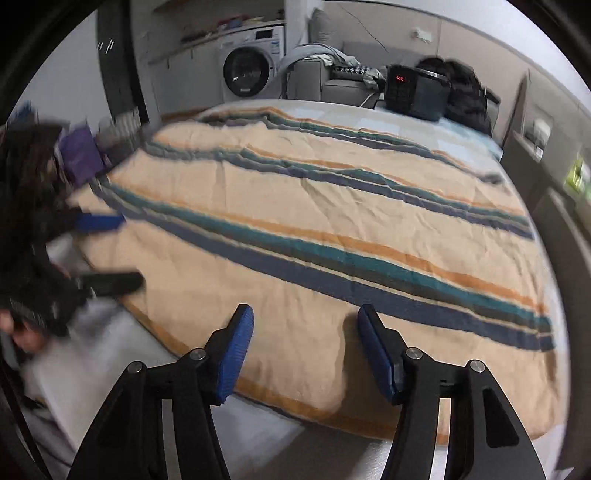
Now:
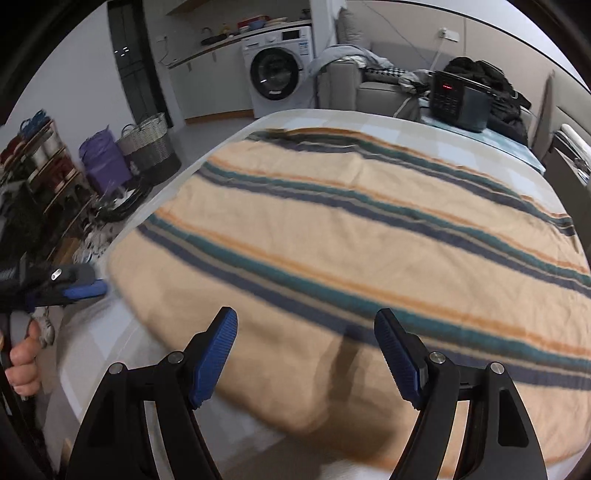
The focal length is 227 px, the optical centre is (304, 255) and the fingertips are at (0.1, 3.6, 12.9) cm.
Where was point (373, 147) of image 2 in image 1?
[279, 119]
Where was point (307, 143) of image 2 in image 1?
[230, 120]
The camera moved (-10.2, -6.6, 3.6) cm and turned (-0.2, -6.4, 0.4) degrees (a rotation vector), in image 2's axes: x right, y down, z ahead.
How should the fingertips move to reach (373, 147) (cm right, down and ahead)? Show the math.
Same point in image 1: (279, 119)
Lens distortion: too large to triangulate
Depth by eye: about 27.3 cm
Right of the camera: about 9.4 cm
Down from the camera: about -14.7 cm
Offset = (right, down, depth) - fingertips = (9.4, -14.7, 27.3) - (0.1, 3.6, 12.9) = (9.3, -18.3, 14.4) cm
Between the fingers? no
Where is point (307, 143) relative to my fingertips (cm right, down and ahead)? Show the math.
Same point in image 1: (230, 120)
Lens distortion: too large to triangulate
Depth by eye: about 29.6 cm
Right of the camera: about 0.5 cm
Down from the camera: about -16.1 cm
Offset = (right, down, depth) - fingertips = (0.5, -16.1, 29.6) - (0.1, 3.6, 12.9) = (0.4, -19.7, 16.7) cm
Between the fingers? no
